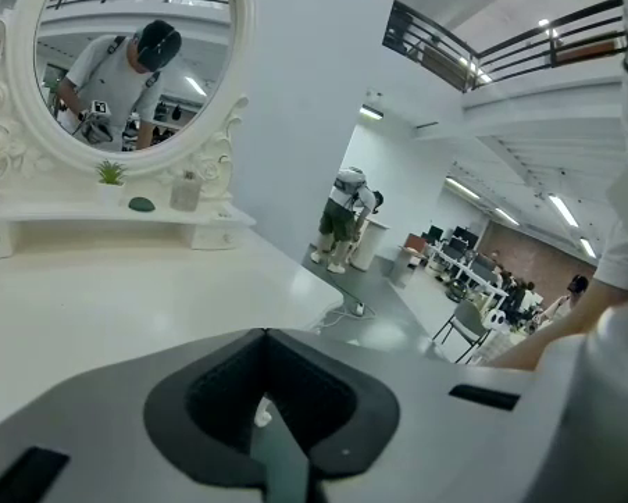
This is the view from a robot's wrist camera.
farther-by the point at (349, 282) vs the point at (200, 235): 257 cm
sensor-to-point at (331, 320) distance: 209 cm
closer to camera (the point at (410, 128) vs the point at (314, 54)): the point at (314, 54)
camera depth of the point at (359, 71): 71 cm
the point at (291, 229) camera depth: 92 cm
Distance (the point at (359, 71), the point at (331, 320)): 198 cm
